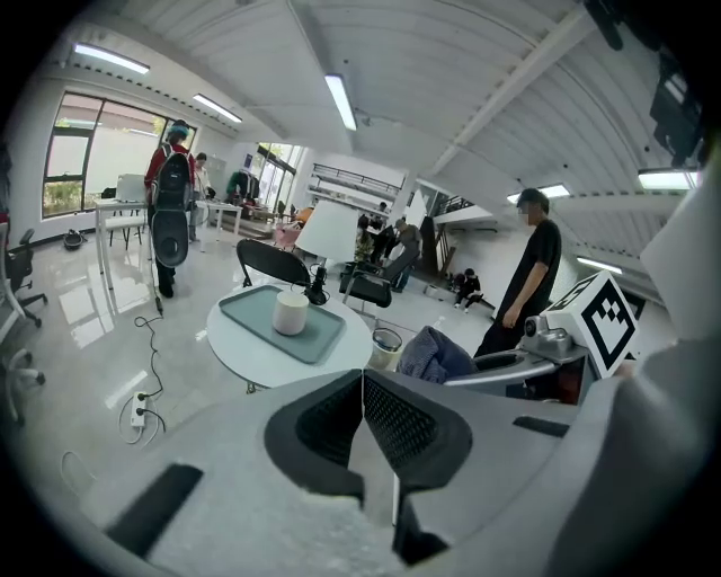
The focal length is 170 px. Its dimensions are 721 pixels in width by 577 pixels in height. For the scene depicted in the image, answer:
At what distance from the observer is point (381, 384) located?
0.093m

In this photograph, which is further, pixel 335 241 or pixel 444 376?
pixel 335 241

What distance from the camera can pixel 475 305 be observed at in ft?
13.003

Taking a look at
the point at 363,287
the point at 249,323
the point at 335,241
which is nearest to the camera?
the point at 249,323

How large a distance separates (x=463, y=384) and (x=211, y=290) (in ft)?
6.897

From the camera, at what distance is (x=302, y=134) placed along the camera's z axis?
2937 mm

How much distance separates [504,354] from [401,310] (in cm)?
258.6

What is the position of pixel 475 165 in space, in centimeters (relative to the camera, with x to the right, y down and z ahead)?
(196.3, -206.1, 217.7)

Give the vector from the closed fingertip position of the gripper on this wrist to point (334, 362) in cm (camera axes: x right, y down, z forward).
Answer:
(-6.9, 12.8, 27.7)

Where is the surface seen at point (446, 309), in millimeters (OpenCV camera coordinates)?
(1883, 484, 3436)

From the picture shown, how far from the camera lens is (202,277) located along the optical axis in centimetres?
155.9

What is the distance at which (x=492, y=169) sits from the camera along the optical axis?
2.043 m

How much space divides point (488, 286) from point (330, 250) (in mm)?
5028

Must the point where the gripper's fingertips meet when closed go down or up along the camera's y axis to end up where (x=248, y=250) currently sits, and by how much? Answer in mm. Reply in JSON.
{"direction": "up", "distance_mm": 234}

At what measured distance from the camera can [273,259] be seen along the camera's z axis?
2.459 feet

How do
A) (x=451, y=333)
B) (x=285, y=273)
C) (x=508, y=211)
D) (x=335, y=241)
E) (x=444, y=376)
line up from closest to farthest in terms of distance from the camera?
1. (x=444, y=376)
2. (x=335, y=241)
3. (x=285, y=273)
4. (x=451, y=333)
5. (x=508, y=211)

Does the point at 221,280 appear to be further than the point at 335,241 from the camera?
Yes

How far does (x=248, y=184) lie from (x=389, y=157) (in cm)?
370.1

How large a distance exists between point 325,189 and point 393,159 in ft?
5.432

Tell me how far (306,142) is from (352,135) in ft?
3.861

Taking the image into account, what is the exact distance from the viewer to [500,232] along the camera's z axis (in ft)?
12.457

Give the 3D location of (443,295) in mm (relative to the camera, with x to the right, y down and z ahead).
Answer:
(2047, 216, 3919)

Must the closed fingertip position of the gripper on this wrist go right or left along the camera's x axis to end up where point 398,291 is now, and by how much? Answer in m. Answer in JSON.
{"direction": "right", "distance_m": 0.807}

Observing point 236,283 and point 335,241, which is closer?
point 335,241

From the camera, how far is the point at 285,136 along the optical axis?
3.067 m

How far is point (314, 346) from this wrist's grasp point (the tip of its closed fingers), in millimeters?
343

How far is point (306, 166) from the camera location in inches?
161.98
